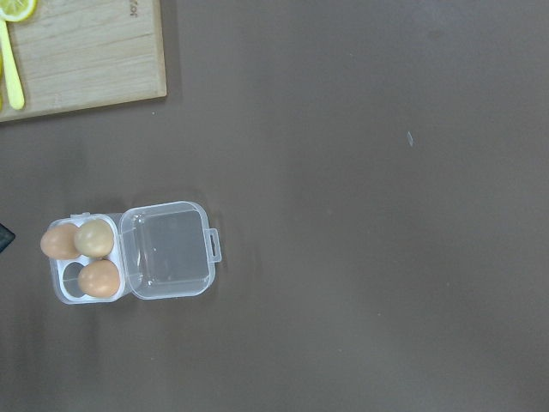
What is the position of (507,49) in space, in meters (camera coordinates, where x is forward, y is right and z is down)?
(0.339, 0.199, -0.134)

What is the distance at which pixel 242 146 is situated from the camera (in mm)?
424

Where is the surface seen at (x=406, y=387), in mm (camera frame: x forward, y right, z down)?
(386, 127, 178)

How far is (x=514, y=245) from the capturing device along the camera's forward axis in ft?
1.14

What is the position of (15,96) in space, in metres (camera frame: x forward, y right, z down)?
(0.489, -0.321, -0.134)

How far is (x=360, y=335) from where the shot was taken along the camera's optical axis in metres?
0.40

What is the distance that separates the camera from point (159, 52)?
0.44 metres

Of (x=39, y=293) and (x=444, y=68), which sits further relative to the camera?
(x=39, y=293)

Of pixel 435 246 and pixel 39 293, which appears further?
pixel 39 293

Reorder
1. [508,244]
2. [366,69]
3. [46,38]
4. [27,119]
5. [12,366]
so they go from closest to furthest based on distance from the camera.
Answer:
[508,244]
[366,69]
[46,38]
[27,119]
[12,366]

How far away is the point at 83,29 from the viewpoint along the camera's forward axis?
459mm

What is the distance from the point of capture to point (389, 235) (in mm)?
382

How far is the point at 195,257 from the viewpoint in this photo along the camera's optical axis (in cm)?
45.0

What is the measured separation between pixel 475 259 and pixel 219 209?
26.0 centimetres

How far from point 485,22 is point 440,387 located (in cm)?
33.4

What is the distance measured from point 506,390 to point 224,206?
0.32 meters

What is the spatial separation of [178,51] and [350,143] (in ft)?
0.71

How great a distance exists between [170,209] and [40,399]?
349 millimetres

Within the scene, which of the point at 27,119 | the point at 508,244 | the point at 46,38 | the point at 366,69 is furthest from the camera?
the point at 27,119

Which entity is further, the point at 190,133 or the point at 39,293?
the point at 39,293

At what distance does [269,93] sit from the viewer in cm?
41.0

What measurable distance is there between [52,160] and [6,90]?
0.10m

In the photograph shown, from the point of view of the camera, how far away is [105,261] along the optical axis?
450 mm
